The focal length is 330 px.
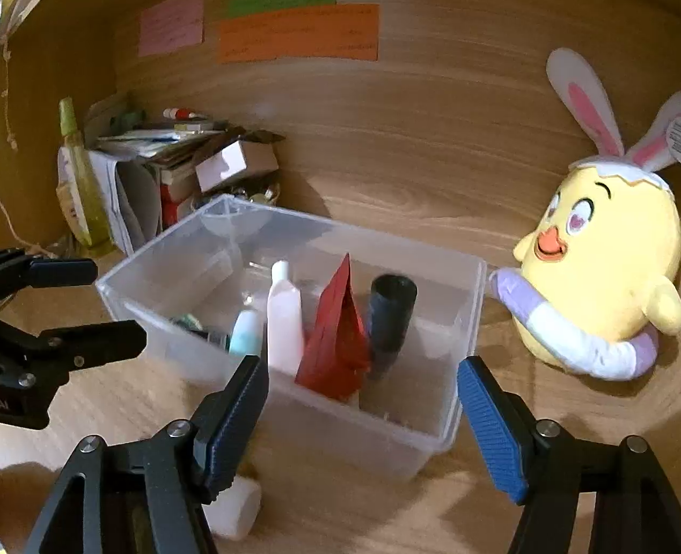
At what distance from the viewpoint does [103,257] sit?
0.369 metres

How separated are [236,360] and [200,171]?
0.276m

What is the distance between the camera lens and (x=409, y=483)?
0.576ft

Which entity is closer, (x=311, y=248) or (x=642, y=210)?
(x=642, y=210)

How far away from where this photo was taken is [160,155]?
0.297 meters

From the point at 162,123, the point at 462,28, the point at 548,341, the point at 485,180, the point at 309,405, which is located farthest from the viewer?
the point at 162,123

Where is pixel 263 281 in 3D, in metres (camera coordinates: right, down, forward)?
(-0.079, 0.004, 0.333)

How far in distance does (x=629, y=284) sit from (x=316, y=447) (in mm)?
233

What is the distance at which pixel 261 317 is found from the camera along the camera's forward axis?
279 millimetres

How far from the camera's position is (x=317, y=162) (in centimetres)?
37.7

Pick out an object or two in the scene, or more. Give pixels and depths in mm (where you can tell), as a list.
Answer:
- pale teal tube (248, 333): 253 mm
- white cylinder (235, 511): 131 mm
- dark cylinder (393, 315): 180 mm
- white bottle (285, 320): 269 mm
- yellow chick plush (607, 288): 166 mm
- clear plastic bin (452, 406)

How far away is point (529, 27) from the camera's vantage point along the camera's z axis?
203 millimetres

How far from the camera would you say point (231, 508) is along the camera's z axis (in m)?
0.131

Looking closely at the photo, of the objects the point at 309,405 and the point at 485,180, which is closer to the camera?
the point at 309,405

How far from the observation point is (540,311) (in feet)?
0.625

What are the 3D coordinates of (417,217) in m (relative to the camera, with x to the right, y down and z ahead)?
(0.088, -0.067, 0.367)

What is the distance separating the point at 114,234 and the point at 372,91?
36.6cm

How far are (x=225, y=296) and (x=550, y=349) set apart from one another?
0.936 ft
